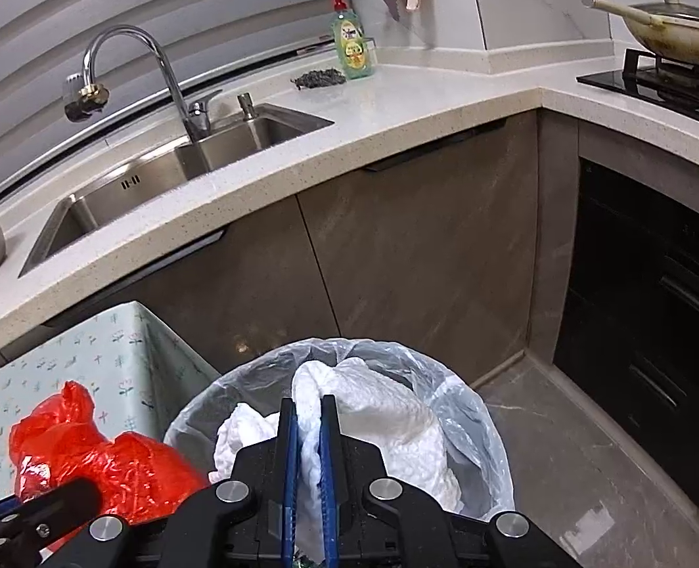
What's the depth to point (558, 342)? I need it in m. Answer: About 0.964 metres.
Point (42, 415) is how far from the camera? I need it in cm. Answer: The camera is 17.2 centimetres from point (42, 415).
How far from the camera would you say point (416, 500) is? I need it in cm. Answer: It's 7.3 centimetres away.
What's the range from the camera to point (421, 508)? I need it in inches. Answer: Estimated at 2.8 inches.
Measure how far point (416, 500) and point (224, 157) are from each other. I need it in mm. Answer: I'd say 940 millimetres.
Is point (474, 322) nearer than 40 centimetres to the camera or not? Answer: Nope.
